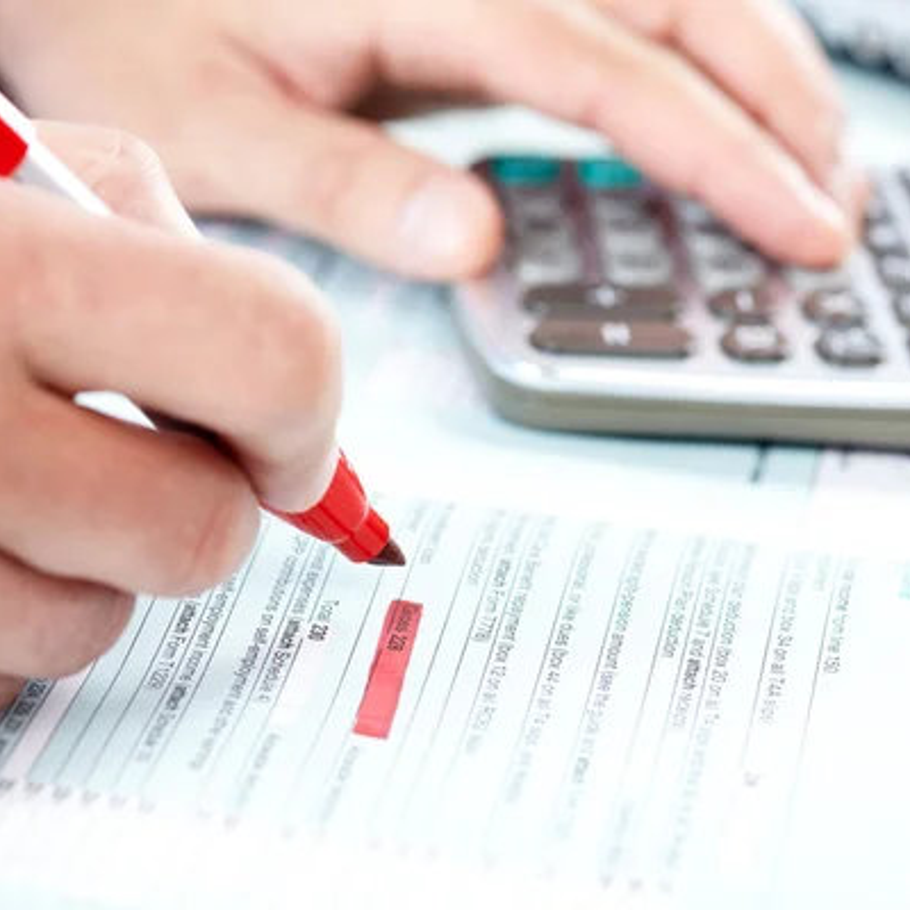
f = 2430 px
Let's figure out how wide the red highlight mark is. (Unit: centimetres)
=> It's about 0.5 cm across.
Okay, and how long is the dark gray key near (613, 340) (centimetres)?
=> Best guess, 2.8 cm.
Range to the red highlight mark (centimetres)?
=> Estimated at 34.1 cm.
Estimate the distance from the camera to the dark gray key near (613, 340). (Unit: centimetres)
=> The depth is 41.2 cm.
